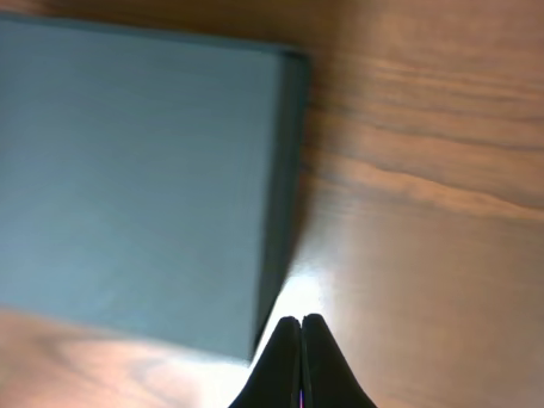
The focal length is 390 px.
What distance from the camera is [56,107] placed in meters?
0.21

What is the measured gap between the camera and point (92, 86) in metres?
0.20

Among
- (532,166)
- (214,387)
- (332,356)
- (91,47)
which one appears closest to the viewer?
(332,356)

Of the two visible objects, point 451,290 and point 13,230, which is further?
point 451,290

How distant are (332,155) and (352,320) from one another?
0.13m

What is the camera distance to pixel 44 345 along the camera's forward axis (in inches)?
15.68

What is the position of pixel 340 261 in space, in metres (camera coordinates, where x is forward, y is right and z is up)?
(0.286, 0.051, -0.043)

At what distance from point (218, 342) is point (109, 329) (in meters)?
0.07

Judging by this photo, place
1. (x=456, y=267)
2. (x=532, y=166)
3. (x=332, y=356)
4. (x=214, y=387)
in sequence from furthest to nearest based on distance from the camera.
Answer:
(x=214, y=387) → (x=456, y=267) → (x=532, y=166) → (x=332, y=356)

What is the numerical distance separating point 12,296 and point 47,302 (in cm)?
2.6

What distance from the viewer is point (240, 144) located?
0.616 feet

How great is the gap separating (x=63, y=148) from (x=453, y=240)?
247 mm

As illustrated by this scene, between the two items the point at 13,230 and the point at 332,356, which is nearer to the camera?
the point at 332,356

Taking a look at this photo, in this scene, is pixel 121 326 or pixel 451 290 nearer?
pixel 121 326

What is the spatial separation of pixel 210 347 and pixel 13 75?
0.18 meters

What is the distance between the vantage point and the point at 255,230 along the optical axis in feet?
0.66

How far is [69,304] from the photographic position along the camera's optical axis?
0.824ft

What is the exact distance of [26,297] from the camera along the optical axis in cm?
25.9

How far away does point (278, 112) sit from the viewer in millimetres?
181

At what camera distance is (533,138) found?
226mm

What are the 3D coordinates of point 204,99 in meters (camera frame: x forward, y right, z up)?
(0.185, -0.031, 0.049)

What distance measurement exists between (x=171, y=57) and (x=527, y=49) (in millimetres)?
197

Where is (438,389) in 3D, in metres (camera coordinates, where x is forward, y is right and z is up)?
(0.300, 0.133, -0.149)
